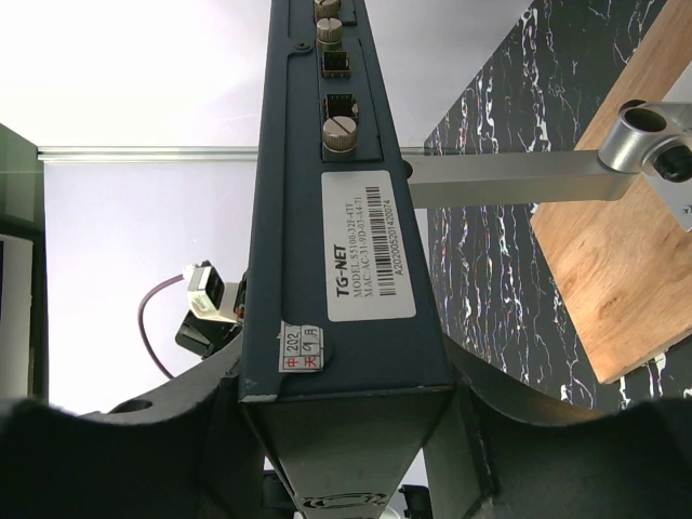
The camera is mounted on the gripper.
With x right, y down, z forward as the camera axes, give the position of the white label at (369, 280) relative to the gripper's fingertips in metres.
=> (0.006, -0.015, -0.048)
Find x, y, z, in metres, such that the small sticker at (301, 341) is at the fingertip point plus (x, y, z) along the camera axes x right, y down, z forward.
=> (-0.009, -0.003, -0.059)
